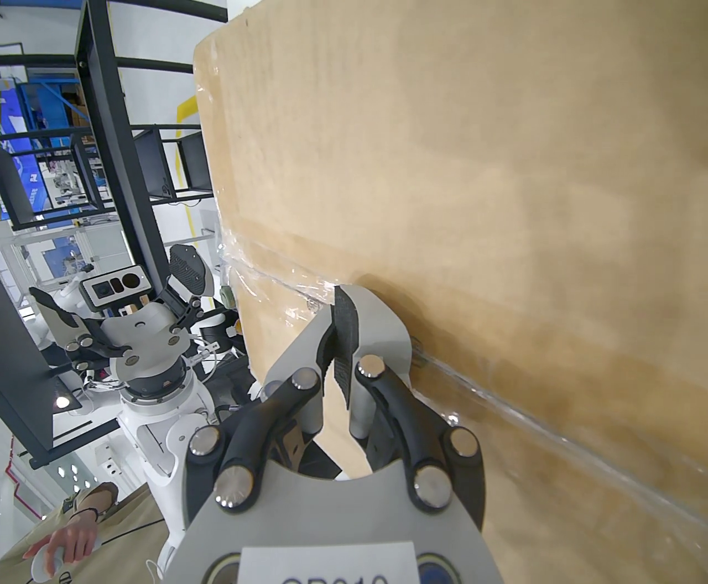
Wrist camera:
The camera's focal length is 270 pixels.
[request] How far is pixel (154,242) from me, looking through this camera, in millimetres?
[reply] Around 505 mm.
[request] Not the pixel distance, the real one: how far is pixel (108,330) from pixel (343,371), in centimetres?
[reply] Just about 22.6 cm.
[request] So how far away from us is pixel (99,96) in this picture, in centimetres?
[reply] That's 53.2 cm.
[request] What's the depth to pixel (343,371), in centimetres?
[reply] Roughly 11.0 cm from the viewpoint.
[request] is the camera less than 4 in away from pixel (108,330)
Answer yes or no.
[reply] no
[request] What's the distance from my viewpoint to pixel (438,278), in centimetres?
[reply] Looks like 10.0 cm.
